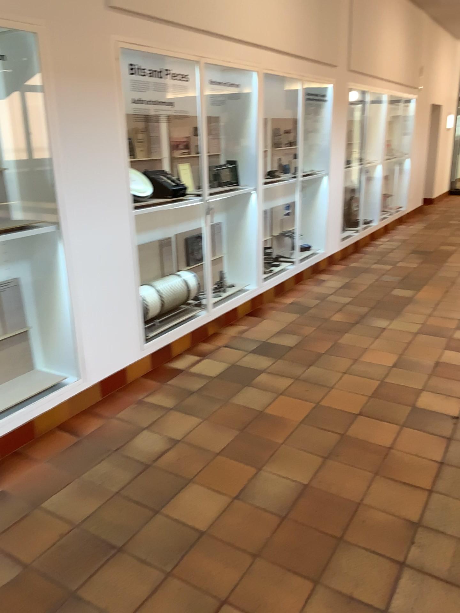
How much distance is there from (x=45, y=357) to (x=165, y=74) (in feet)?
7.75

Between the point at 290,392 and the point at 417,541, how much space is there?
1340 mm

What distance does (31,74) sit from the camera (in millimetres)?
2740

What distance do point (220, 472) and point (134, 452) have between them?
50 cm

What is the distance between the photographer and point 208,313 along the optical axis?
4.40 metres

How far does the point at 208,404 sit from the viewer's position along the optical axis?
320 cm

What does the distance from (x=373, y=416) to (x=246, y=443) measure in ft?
2.57

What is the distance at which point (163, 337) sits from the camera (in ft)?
12.7

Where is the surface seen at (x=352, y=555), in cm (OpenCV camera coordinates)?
(49, 101, 201)

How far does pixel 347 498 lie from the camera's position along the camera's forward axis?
91.6 inches

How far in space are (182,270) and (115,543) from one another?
261cm

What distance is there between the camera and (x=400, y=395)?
323cm

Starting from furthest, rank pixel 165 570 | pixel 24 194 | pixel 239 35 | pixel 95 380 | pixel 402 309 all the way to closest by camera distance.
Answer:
pixel 402 309
pixel 239 35
pixel 95 380
pixel 24 194
pixel 165 570

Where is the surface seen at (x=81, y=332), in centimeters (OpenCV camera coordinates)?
(-90, 20, 311)

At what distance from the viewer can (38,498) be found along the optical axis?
238 centimetres

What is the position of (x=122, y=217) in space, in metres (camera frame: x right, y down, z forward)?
(-0.69, -0.53, 3.29)

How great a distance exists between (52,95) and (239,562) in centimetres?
242

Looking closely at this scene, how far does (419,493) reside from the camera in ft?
7.67

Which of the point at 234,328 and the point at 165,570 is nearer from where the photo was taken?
the point at 165,570

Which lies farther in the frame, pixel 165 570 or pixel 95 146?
pixel 95 146

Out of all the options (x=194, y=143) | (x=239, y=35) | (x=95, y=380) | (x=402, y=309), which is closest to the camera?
(x=95, y=380)

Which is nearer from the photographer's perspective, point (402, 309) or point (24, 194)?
point (24, 194)

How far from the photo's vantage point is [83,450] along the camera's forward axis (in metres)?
2.74
